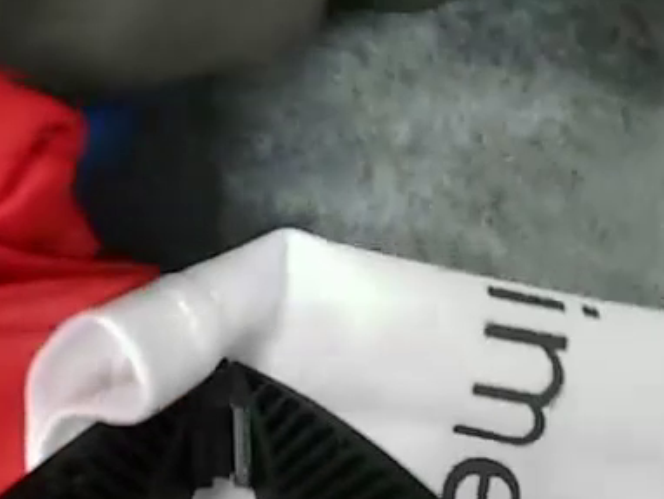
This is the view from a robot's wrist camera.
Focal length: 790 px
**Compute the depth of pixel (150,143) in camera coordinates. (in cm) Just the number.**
11.5

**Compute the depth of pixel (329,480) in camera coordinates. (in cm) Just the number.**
10.0

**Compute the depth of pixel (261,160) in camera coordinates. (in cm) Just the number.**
11.9

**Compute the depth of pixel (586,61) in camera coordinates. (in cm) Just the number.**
12.5

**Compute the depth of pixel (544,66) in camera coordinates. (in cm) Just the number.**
12.4

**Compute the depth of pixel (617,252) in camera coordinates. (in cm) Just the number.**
12.9

